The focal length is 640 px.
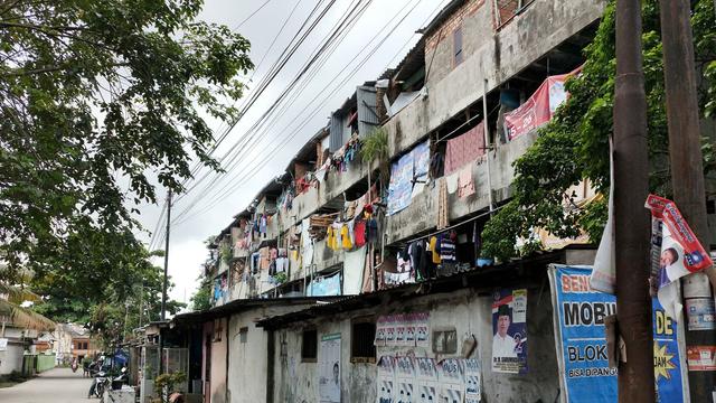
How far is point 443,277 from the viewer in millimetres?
7500

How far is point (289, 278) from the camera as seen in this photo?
3103cm

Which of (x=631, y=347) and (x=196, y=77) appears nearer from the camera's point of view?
(x=631, y=347)

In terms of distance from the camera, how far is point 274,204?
121 ft

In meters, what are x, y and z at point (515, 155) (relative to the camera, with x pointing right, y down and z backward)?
(3.56, -1.05, -14.55)

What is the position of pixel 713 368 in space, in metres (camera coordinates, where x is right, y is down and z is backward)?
(2.05, 0.96, -3.70)

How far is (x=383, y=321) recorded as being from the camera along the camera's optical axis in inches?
381

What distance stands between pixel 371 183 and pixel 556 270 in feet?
56.6

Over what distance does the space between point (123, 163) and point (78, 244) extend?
5.46 ft

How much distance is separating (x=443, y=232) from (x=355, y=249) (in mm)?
6427

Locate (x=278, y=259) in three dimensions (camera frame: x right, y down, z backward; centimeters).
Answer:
(-396, 286, -3188)

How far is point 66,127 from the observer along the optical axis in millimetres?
8930

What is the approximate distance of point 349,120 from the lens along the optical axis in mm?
25094

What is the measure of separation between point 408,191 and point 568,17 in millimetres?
7868

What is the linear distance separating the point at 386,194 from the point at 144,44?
530 inches

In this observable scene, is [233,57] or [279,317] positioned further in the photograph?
[279,317]

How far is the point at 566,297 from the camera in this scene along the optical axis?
18.4 ft

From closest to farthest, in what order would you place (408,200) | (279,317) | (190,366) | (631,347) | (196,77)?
(631,347)
(196,77)
(279,317)
(408,200)
(190,366)

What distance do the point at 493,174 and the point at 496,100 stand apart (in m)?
2.07

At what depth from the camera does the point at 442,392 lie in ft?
26.0

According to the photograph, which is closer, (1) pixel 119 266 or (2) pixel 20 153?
(2) pixel 20 153

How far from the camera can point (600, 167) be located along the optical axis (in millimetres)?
7336

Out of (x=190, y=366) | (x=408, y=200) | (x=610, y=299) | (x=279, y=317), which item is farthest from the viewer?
(x=190, y=366)
